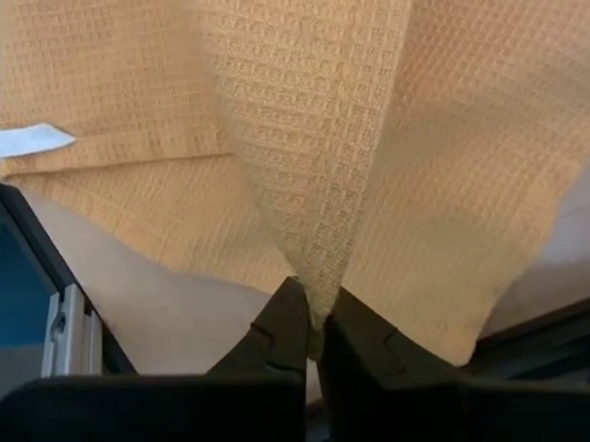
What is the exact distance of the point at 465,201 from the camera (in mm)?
169

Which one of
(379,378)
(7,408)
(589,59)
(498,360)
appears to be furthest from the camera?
(498,360)

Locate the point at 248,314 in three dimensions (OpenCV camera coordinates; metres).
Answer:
(-0.023, 0.046, 0.196)

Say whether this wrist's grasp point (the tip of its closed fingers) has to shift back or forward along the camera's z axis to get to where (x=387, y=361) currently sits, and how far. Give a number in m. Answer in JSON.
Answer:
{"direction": "back", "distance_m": 0.046}

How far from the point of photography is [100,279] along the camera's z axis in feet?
0.663

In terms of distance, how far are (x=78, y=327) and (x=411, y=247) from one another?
17.2 centimetres

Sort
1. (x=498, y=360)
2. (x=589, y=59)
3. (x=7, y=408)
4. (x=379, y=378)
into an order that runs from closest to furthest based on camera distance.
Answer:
(x=7, y=408)
(x=379, y=378)
(x=589, y=59)
(x=498, y=360)

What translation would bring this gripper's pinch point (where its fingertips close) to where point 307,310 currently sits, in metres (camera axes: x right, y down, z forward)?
(-0.003, 0.000, -0.025)

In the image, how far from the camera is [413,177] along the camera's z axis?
172 mm

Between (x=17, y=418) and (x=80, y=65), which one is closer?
(x=17, y=418)

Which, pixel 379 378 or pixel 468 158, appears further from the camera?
pixel 468 158

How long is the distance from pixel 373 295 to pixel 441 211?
0.048 metres

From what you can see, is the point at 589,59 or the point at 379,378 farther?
the point at 589,59

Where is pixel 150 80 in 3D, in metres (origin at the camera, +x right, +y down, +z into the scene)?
(-0.063, -0.062, 0.172)

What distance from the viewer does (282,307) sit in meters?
0.083

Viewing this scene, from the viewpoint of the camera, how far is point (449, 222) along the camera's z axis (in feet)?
0.569

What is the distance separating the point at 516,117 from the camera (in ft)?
0.525

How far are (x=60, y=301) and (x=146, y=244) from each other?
2.82 inches

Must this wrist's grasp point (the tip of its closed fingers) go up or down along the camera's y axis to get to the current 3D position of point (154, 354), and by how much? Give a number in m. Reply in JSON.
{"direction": "down", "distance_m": 0.052}

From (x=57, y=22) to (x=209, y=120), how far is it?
0.078m

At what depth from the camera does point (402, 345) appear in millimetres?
69

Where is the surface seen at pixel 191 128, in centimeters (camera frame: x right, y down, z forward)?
(-4.6, -4.1, 17.5)

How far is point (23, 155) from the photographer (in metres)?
0.180

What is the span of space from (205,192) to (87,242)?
0.231 feet

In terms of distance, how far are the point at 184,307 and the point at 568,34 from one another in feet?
0.646

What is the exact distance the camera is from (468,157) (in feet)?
0.549

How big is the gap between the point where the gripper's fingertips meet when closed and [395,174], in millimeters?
82
